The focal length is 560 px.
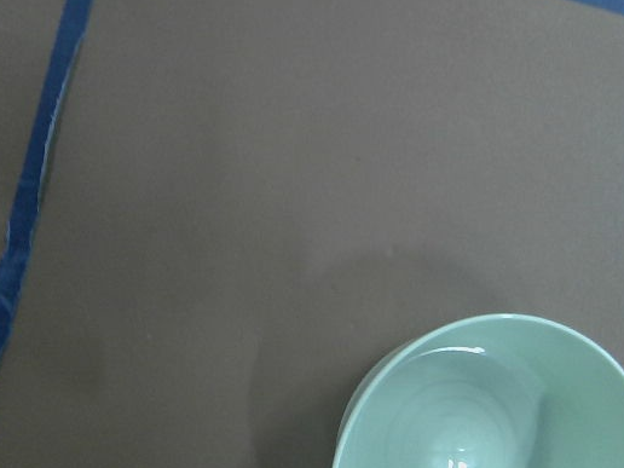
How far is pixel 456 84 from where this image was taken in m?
0.239

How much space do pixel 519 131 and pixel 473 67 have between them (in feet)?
0.113

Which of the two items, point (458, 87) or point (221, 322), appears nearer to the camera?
point (221, 322)

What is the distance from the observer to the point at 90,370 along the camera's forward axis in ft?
0.689

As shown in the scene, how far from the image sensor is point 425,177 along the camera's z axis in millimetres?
235

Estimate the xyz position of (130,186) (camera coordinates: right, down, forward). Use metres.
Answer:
(-0.069, -0.018, 0.216)

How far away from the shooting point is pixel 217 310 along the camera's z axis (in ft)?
0.716

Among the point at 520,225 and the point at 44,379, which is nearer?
the point at 44,379

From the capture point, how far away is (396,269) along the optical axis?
0.755 feet

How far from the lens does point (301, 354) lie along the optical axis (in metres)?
0.222

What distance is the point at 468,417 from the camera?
0.225 m

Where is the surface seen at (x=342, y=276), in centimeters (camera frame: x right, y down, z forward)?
(1.2, 1.7, 22.7)

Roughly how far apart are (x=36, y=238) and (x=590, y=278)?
0.226 metres

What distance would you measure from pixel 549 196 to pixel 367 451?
0.132m

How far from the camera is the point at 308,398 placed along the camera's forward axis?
22.1 cm

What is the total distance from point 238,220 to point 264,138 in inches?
1.36

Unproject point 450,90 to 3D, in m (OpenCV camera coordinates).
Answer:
(0.059, -0.062, 0.239)

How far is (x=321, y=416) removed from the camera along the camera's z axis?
222 mm

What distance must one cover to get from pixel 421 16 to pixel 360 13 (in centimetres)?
2.7

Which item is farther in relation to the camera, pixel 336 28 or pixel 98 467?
pixel 336 28

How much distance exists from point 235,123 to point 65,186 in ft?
0.221
